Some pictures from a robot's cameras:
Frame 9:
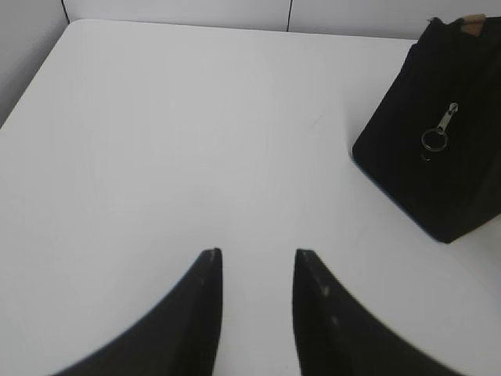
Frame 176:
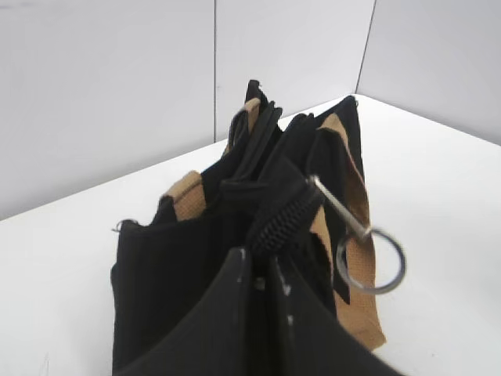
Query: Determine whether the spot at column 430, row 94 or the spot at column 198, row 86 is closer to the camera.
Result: The spot at column 198, row 86.
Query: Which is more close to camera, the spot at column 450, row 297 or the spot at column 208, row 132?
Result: The spot at column 450, row 297.
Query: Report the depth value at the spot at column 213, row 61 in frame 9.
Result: 0.607 meters.
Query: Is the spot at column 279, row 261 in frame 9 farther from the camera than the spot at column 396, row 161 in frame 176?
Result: No.
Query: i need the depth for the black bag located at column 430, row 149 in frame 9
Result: 0.397 meters.
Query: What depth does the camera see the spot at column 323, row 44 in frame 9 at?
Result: 0.659 meters.
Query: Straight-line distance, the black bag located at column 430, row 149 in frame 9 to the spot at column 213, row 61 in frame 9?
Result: 0.354 meters.
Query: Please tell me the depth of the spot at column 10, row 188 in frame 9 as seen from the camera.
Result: 0.423 meters.
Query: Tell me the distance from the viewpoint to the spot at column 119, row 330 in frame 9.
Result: 0.330 meters.
